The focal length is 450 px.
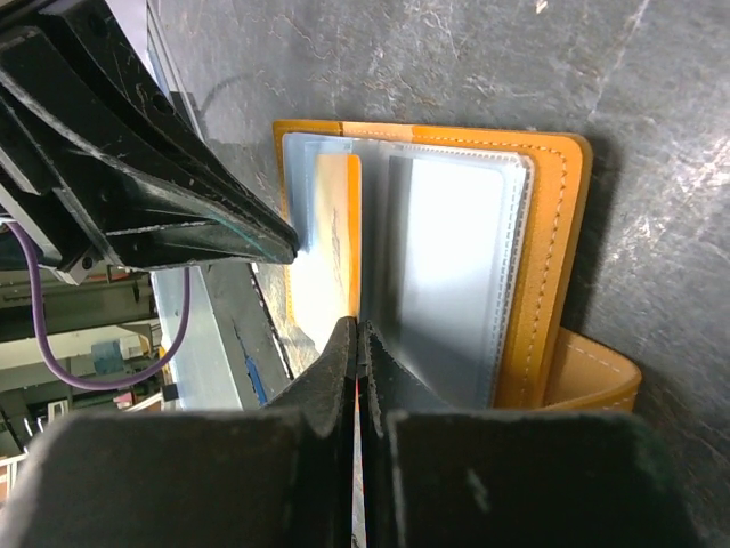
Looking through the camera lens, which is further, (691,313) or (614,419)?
(691,313)

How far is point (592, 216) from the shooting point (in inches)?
3.67

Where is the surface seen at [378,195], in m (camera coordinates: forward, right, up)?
(0.146, 0.005, 0.026)

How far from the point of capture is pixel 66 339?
14.273 feet

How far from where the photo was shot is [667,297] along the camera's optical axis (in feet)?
0.27

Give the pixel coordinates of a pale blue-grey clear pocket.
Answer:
(456, 263)

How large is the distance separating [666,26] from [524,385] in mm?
76

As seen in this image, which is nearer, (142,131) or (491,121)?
(491,121)

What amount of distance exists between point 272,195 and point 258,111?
51 millimetres

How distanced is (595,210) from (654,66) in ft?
0.09

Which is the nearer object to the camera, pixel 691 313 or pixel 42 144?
pixel 691 313

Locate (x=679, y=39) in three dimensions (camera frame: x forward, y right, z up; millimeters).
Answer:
(76, 54, 40)

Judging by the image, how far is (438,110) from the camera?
0.424 ft

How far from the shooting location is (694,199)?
0.08m

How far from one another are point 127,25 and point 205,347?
0.45m

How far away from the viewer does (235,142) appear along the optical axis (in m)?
0.31

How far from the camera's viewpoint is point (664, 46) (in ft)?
0.26

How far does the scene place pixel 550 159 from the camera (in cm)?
9.2
